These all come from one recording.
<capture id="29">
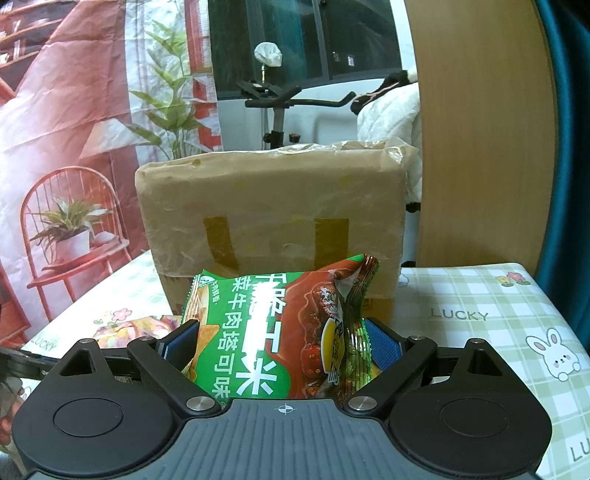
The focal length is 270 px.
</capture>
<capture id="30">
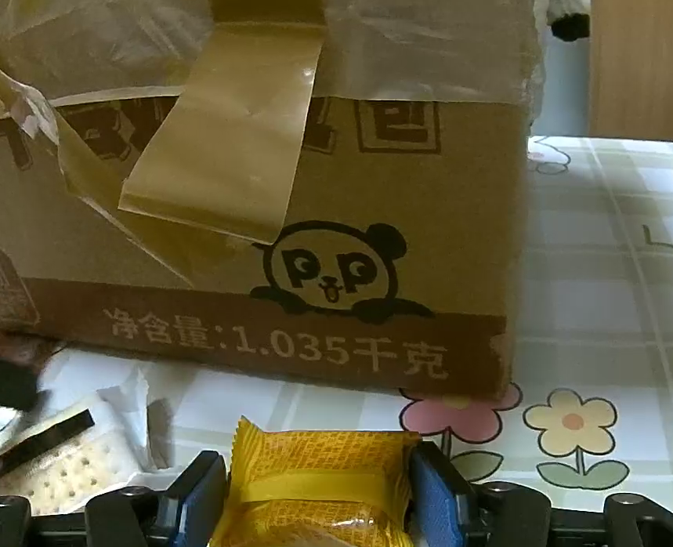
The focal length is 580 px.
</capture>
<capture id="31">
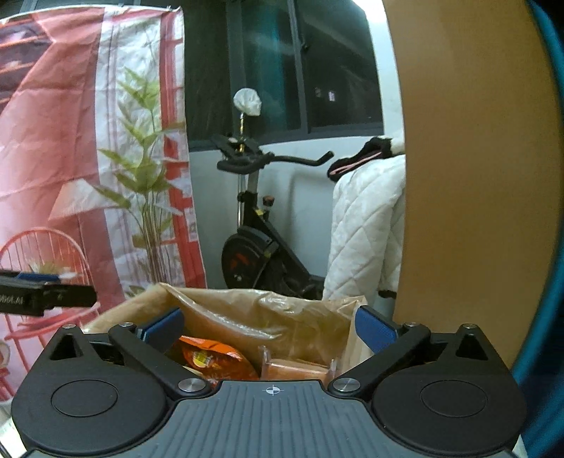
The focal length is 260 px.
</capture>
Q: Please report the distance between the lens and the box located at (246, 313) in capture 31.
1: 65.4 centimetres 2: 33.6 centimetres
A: 2
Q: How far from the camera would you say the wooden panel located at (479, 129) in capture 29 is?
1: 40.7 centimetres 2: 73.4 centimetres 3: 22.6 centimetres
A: 1
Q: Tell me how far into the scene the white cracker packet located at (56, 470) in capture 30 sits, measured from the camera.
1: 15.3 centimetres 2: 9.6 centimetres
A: 1
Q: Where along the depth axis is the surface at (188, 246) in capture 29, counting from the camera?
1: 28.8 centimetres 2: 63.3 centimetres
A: 1
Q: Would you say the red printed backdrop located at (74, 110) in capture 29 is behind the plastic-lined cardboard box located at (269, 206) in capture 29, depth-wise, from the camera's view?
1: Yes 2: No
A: 1
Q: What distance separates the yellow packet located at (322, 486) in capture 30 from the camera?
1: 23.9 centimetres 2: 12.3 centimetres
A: 2
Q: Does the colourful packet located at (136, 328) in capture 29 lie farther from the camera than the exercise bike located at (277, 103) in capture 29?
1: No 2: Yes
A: 1
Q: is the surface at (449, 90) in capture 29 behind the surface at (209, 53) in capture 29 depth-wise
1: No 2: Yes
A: 1
